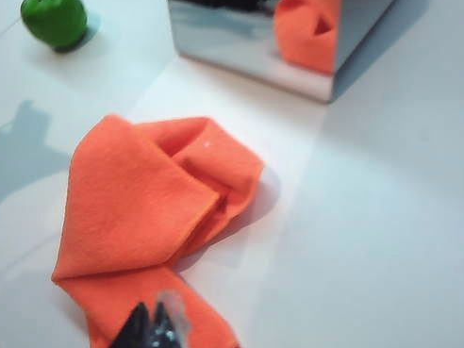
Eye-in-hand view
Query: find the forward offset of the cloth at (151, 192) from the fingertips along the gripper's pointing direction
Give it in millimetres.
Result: 217 mm.
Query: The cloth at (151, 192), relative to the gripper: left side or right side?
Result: Left.
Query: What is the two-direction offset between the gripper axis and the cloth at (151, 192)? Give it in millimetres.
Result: Left: 30 mm, then down: 137 mm.
